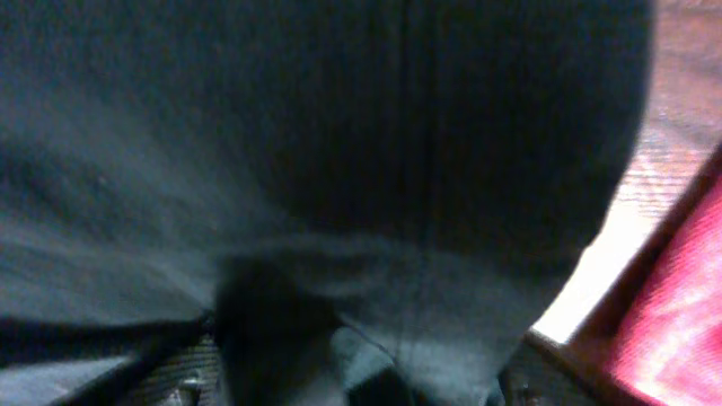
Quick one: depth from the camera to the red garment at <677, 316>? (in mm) 79 millimeters
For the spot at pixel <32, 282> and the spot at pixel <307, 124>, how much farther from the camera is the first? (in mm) 23 millimeters
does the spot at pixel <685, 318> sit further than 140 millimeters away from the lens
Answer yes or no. No
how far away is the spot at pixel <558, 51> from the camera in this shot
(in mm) 64 millimeters
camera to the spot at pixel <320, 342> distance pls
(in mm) 94 millimeters
